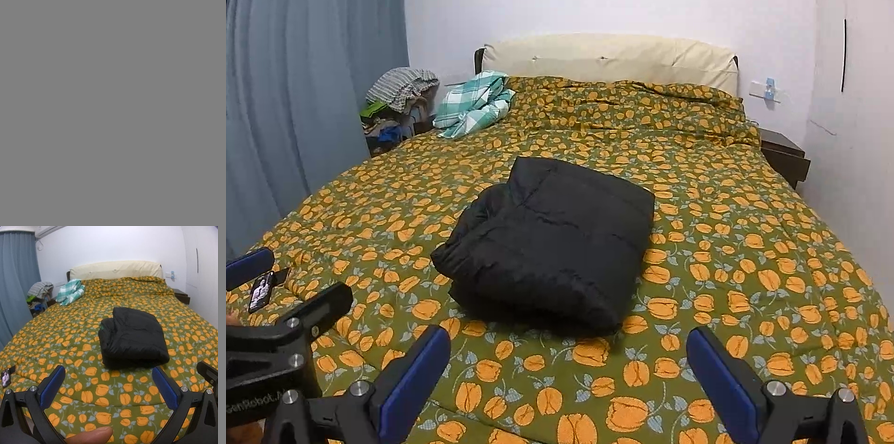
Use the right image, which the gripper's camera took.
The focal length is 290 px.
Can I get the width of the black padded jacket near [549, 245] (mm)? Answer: Around 291 mm, I'd say.
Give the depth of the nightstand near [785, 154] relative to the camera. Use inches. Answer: Around 45.9 in.
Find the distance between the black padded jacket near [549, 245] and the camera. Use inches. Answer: It's roughly 16.0 in from the lens.
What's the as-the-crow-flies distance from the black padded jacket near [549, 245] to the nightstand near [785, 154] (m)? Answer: I get 1.479 m.
